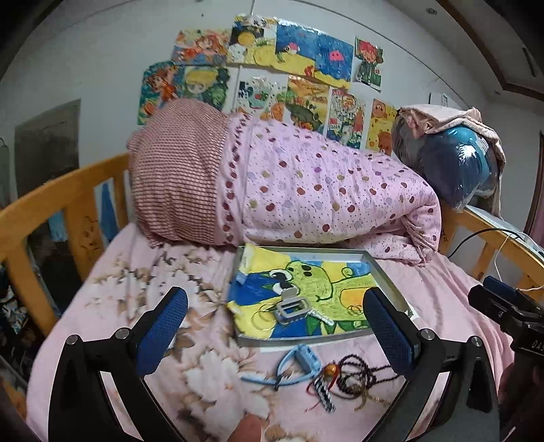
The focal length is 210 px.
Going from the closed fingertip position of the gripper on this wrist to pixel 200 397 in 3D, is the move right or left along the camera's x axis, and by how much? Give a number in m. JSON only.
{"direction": "left", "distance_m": 0.093}

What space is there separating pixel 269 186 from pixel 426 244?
0.506 m

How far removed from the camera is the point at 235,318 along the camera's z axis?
28.6 centimetres

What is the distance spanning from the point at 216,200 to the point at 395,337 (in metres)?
0.428

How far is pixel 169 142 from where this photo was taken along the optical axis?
0.444 m

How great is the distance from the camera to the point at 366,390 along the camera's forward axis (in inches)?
8.69

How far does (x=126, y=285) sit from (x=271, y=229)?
328 millimetres

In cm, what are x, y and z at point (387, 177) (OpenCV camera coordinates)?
(31.1, -14.2, 49.7)

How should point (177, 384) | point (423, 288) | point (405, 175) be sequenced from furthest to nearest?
point (405, 175), point (423, 288), point (177, 384)

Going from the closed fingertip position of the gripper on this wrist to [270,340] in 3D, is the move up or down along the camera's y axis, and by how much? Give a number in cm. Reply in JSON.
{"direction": "down", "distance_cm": 12.9}

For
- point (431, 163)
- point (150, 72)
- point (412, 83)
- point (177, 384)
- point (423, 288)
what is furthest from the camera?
point (412, 83)

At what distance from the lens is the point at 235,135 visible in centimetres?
48.5

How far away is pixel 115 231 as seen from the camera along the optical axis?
1.046 metres

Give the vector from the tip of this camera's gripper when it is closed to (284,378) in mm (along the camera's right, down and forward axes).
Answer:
(16, 178, 112)

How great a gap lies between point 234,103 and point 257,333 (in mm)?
1056

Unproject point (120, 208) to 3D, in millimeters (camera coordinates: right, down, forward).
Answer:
(-464, -62, 513)

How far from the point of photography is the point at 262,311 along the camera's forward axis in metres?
0.359

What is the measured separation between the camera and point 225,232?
0.460m

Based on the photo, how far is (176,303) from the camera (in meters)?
0.095

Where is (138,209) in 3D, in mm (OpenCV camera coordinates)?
(-329, -48, 436)

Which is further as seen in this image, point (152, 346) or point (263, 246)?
point (263, 246)

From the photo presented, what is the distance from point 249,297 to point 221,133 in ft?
1.293

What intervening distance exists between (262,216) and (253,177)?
92 millimetres

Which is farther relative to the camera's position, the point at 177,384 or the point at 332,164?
the point at 332,164

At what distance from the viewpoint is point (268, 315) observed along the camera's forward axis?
1.159 ft

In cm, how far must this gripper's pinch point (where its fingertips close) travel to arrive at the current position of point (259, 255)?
35.2

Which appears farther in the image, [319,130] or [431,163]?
[319,130]
